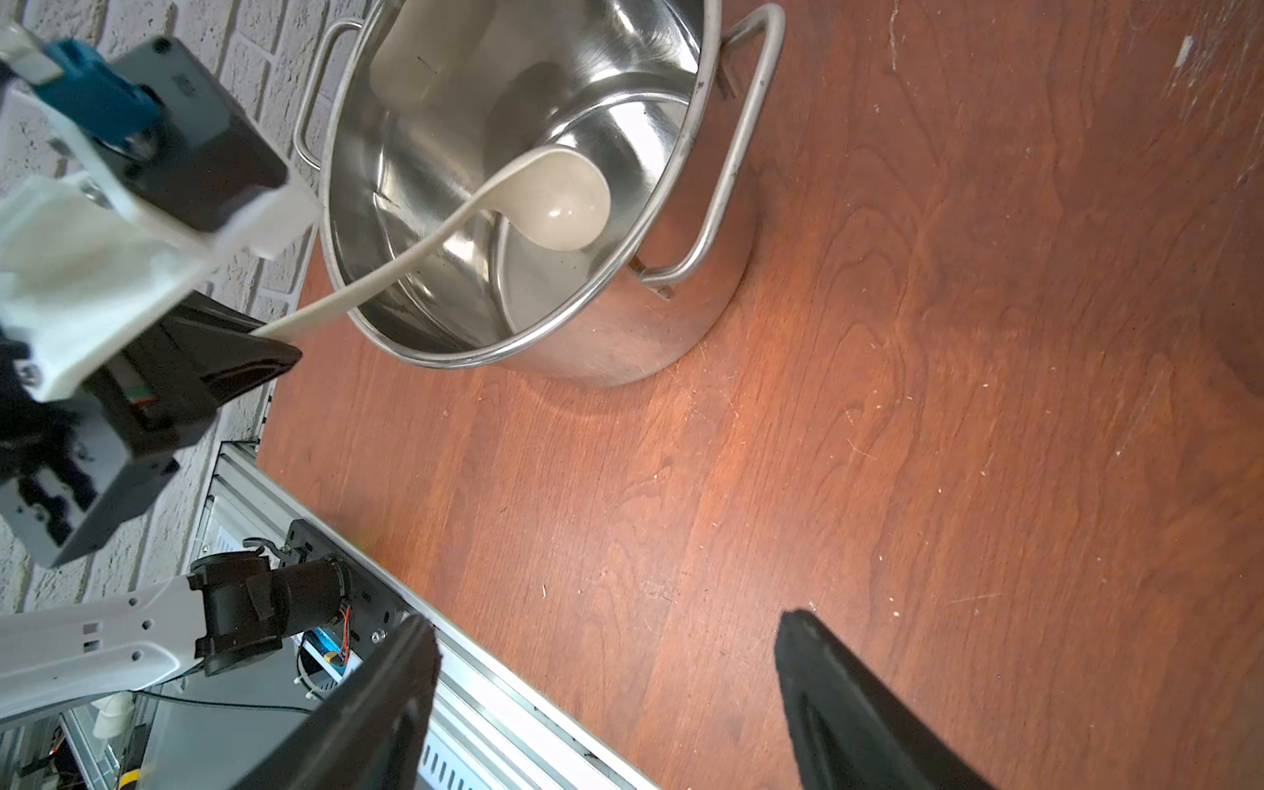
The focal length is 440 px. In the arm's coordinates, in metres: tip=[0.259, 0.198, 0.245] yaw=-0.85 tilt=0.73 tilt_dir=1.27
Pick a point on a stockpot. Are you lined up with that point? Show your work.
Stockpot: at (602, 342)
Going straight down, the gripper lands at: (758, 514)
Error right in the picture: about -0.069 m
Error up in the picture: about 0.097 m
Picture right, in the arm's axes = (cos(yaw), sin(yaw)) = (cos(-0.85), sin(-0.85)) = (0.660, -0.751)
Picture up, in the arm's axes = (-sin(yaw), cos(yaw)) = (0.751, 0.660)
Move = error right * picture right + error up * picture up = -0.069 * (0.660, -0.751) + 0.097 * (0.751, 0.660) = (0.027, 0.116) m
Target = tip + move = (0.259, 0.198) + (0.027, 0.116) = (0.286, 0.314) m
Length of the move = sqrt(0.027^2 + 0.116^2) = 0.119 m
Lined up (within 0.02 m)? 0.119 >= 0.02, so no
